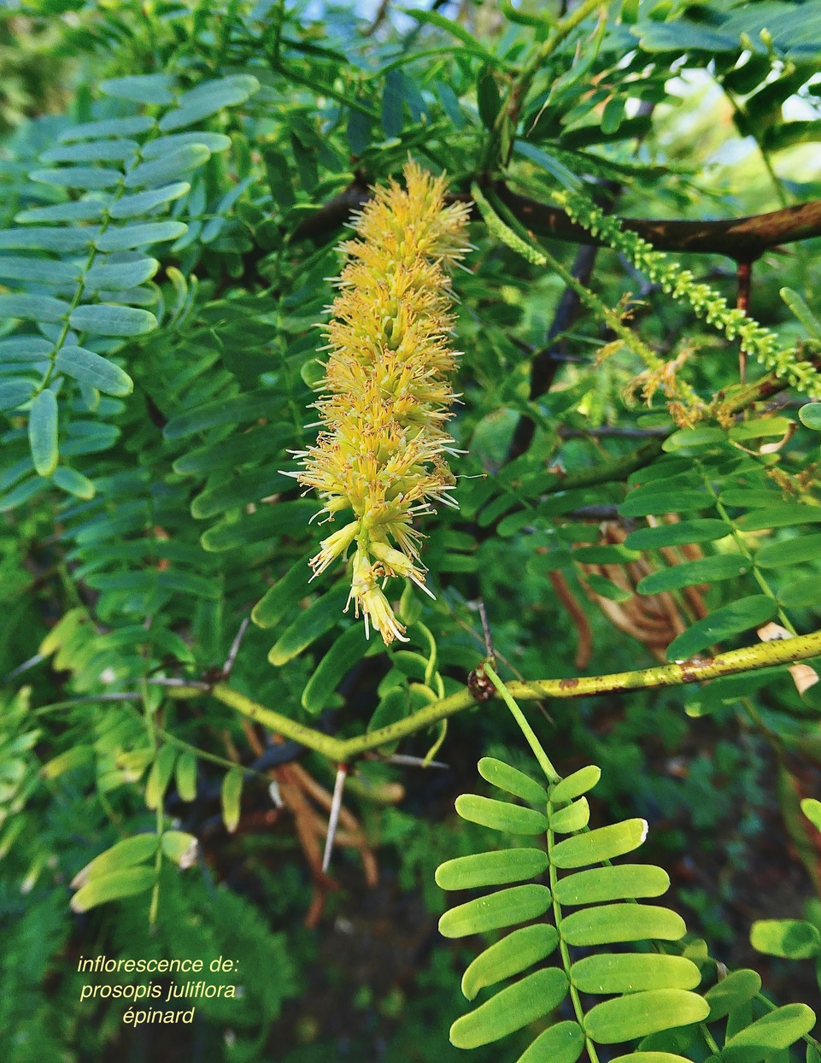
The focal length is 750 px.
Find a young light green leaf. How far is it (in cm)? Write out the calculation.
Position in the image: (621, 924)
Opposite edges: (561, 927), (683, 922)
Size in pixels = √((683 − 561)² + (927 − 922)²) = 122 px
True size ≈ 1.7 cm
Distance from the camera = focal length × true size ÷ size in pixels = 750 × 1.7 ÷ 122 = 10.5 cm
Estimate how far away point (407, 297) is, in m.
0.119
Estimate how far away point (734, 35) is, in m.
0.132
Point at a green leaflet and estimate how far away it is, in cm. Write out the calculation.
Position in the image: (642, 1014)
Opposite edges: (584, 1027), (706, 1002)
Size in pixels = √((706 − 584)² + (1027 − 1002)²) = 125 px
True size ≈ 1.6 cm
Distance from the camera = focal length × true size ÷ size in pixels = 750 × 1.6 ÷ 125 = 9.6 cm
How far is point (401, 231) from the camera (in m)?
0.130
